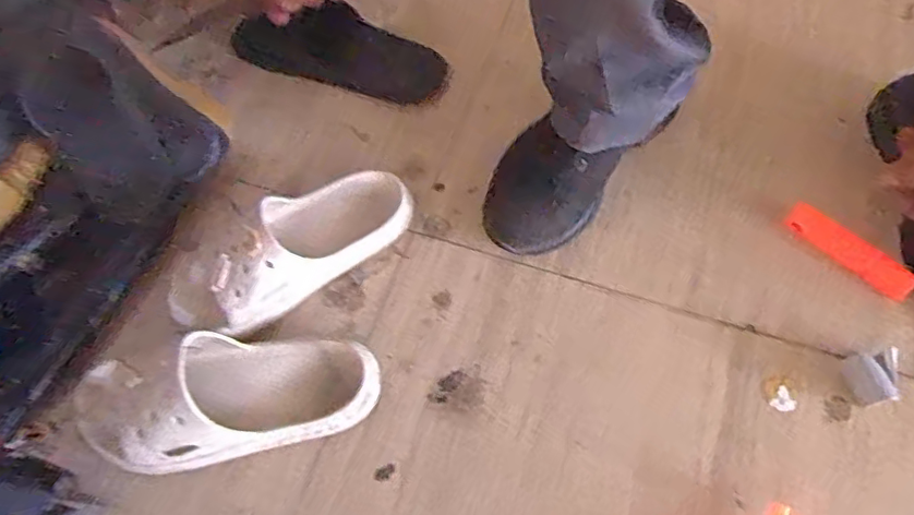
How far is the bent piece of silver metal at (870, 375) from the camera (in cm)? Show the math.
Edges: (870, 351), (870, 405)
True size: about 4.6 cm
Size in pixels = 405 - 351 = 54 px
Focal length: about 600 px
Distance from the camera = focal length * true size / size in pixels = 600 * 4.6 / 54 = 51.1 cm
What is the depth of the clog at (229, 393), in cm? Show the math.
Edges: (77, 429), (373, 355)
True size: about 25.3 cm
Size in pixels = sqrt((373 - 77)^2 + (429 - 355)^2) = 305 px
Distance from the camera = focal length * true size / size in pixels = 600 * 25.3 / 305 = 49.8 cm
